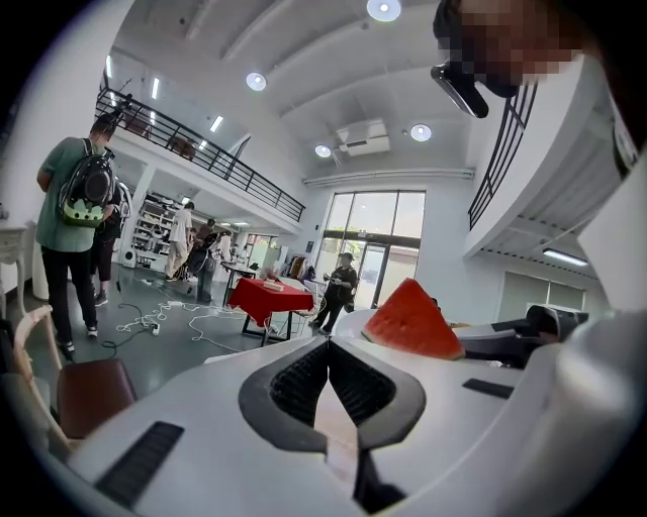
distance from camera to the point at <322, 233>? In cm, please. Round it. about 573 centimeters
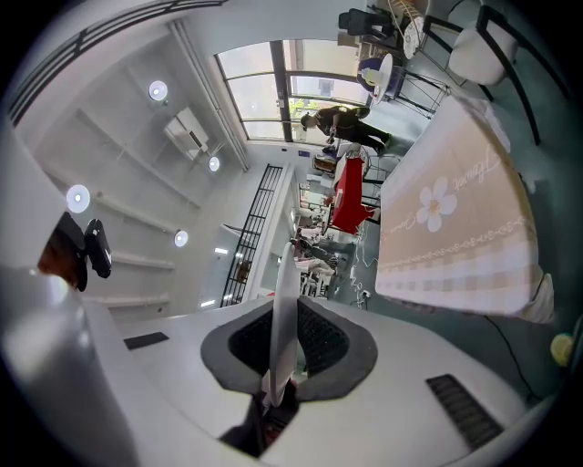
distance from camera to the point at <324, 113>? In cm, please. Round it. about 185 centimeters
